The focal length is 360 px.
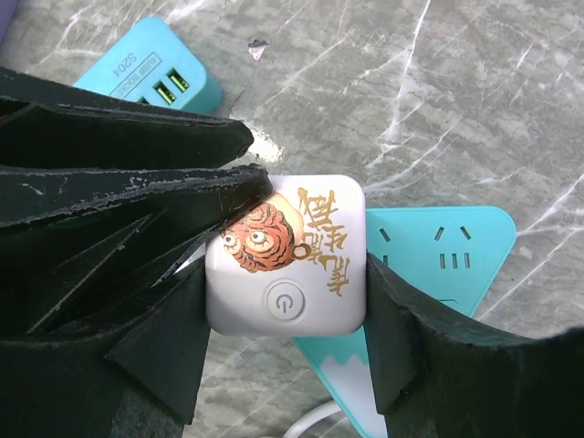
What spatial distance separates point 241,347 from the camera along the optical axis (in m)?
0.22

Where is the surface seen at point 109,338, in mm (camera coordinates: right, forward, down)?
(-37, 70, 24)

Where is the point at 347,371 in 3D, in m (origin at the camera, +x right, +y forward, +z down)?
(0.024, 0.178, 0.077)

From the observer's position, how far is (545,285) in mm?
217

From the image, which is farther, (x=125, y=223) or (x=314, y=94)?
(x=314, y=94)

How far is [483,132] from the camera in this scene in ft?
0.70

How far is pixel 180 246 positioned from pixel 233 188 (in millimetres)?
24

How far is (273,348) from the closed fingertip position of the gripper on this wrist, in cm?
9.7

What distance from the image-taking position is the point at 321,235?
0.12 metres

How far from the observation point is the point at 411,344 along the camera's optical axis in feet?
0.26

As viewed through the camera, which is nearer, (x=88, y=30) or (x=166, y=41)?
(x=166, y=41)

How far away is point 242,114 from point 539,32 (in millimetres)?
182

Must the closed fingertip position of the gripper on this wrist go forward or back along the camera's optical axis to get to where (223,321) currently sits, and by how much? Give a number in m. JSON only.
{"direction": "back", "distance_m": 0.025}

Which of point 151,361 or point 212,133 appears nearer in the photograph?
point 151,361

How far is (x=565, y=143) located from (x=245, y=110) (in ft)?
0.63

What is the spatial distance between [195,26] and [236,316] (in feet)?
0.58

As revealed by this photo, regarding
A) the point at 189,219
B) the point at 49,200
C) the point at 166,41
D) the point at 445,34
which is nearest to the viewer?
the point at 49,200

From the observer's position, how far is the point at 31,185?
0.07m

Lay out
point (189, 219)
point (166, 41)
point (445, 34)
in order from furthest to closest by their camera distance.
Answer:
point (445, 34)
point (166, 41)
point (189, 219)

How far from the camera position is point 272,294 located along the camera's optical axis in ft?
0.40

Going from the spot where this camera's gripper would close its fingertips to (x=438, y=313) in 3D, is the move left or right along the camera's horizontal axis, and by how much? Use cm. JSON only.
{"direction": "right", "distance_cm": 3.9}

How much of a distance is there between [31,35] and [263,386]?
0.26m

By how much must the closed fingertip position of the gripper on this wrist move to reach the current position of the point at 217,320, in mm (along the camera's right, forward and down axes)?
(-23, -25, 18)

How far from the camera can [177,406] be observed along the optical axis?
4.16 inches

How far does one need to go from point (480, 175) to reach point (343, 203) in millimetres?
133

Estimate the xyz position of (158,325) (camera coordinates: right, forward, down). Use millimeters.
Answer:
(-36, 92, 28)

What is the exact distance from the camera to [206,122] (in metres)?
0.11
